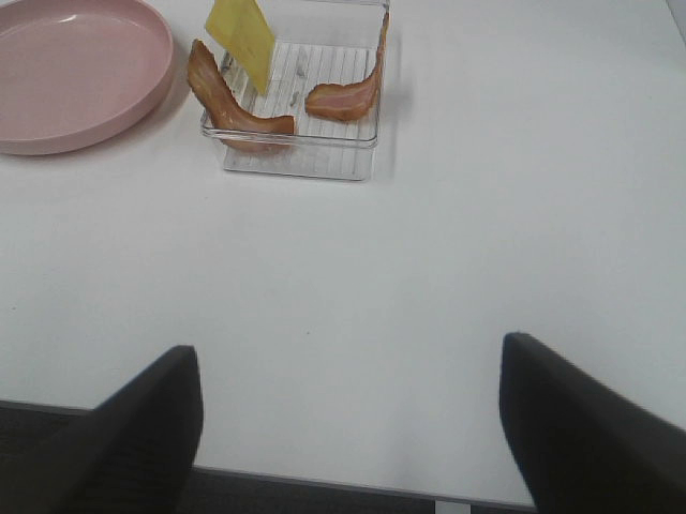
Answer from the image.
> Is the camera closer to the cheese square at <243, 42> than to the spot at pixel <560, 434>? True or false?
false
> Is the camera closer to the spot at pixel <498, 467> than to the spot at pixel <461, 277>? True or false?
true
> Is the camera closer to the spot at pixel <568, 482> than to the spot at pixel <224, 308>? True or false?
true
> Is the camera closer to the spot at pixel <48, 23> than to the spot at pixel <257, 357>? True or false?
false
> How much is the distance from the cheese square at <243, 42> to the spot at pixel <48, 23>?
around 219 mm
